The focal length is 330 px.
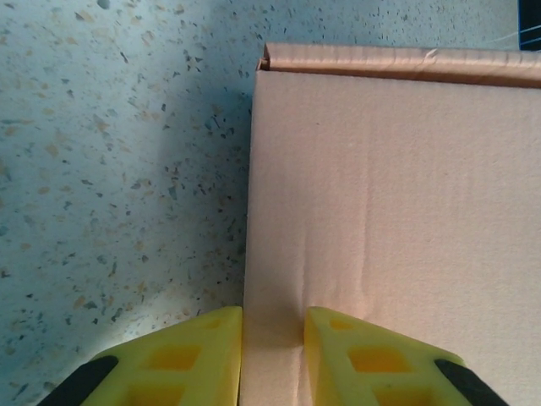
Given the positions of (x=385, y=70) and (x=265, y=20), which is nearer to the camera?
(x=385, y=70)

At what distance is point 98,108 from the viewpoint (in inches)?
3.61

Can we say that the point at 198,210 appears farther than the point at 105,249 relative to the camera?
Yes

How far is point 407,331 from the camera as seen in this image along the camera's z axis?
96 millimetres

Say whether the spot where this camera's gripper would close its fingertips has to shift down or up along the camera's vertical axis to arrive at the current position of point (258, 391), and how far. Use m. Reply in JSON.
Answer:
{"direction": "down", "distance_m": 0.018}

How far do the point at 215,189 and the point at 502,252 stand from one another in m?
0.093

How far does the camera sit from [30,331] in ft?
0.267

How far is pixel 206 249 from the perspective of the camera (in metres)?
0.116

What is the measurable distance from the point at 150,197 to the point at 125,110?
2.7 centimetres

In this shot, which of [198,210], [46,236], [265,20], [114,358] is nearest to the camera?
[114,358]

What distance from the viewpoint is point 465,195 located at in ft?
0.317

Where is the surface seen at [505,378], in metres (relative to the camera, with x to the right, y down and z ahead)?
(0.070, 0.052, 0.097)

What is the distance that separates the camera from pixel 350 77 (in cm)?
9.5

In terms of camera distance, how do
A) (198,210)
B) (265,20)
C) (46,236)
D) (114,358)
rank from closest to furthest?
(114,358) → (46,236) → (198,210) → (265,20)

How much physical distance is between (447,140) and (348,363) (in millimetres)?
70

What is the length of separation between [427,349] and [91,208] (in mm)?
89

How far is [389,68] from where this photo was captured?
0.096 m

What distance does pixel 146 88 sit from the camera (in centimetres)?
10.1

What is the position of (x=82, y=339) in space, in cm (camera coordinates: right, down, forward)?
(-5.2, 3.8, 8.9)

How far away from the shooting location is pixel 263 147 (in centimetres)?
9.4

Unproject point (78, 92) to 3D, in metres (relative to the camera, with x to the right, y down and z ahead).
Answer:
(-0.052, -0.030, 0.088)

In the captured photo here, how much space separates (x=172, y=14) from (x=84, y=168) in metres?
0.058

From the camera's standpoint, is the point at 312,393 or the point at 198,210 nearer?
the point at 312,393

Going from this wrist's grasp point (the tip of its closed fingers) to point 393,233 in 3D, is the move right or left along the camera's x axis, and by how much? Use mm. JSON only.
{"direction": "right", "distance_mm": 35}

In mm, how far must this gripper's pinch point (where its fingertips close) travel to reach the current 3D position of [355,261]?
29

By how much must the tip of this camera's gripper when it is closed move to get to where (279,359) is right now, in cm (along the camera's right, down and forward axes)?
(0.1, 1.0, -0.1)
